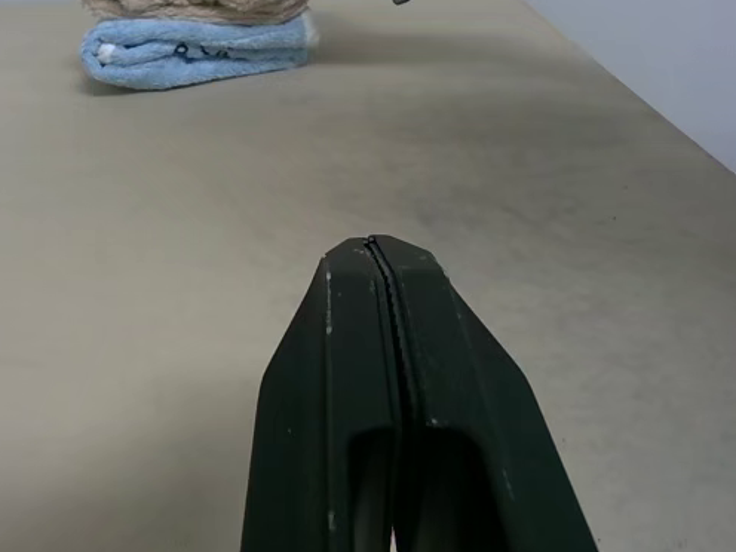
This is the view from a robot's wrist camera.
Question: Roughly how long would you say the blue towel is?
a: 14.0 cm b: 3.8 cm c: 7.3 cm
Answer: a

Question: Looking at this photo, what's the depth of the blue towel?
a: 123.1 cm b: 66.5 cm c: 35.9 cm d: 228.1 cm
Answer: c

